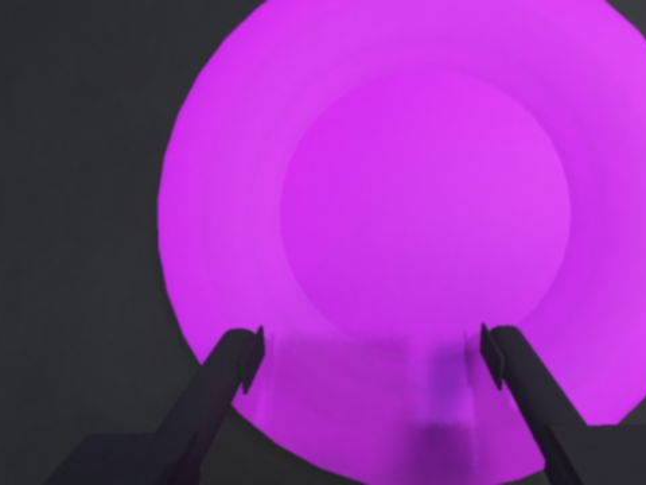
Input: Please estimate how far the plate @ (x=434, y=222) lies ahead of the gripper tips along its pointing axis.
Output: 4.2 cm.
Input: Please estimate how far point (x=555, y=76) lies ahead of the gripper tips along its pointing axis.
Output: 5.2 cm.
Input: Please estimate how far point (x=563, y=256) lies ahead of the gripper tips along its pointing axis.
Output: 3.2 cm.
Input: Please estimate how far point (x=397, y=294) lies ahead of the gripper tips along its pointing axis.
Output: 3.3 cm.
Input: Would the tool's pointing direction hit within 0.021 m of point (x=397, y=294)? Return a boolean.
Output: True
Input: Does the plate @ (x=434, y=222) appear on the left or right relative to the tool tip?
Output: Right.
